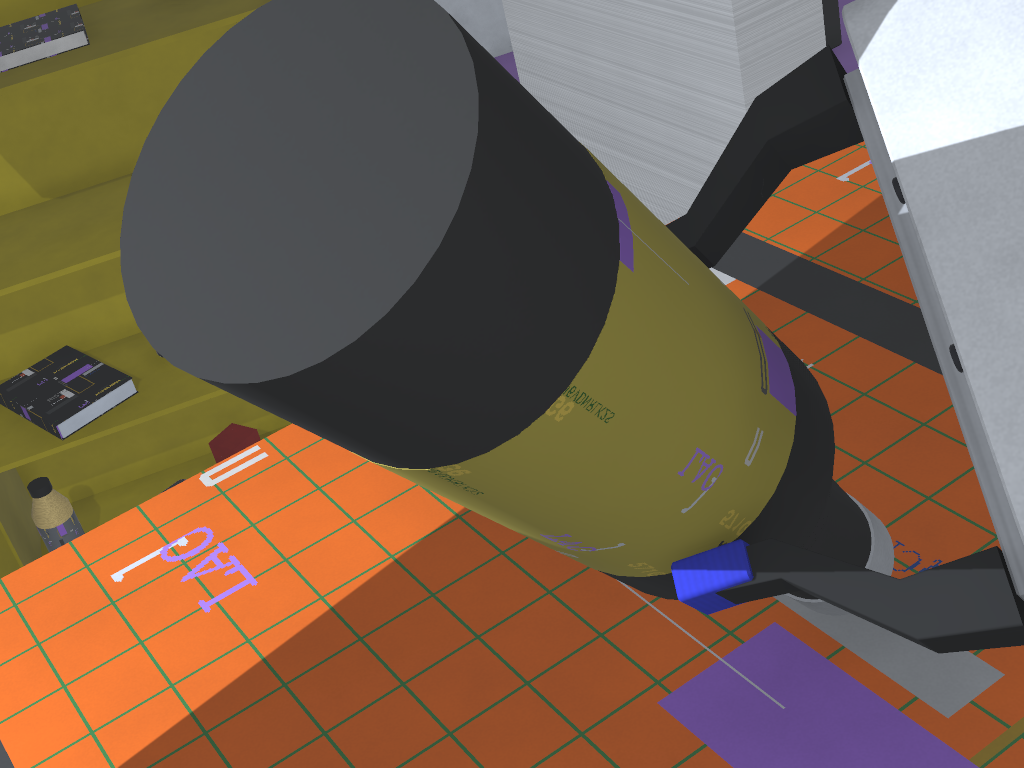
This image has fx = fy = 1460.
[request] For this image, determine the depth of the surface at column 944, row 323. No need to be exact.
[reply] Around 259 mm
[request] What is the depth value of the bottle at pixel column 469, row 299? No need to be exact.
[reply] Around 186 mm
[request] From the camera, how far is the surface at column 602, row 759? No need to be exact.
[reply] Around 369 mm
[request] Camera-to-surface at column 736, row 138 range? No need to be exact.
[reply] Around 292 mm
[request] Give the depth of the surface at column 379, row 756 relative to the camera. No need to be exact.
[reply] Around 386 mm
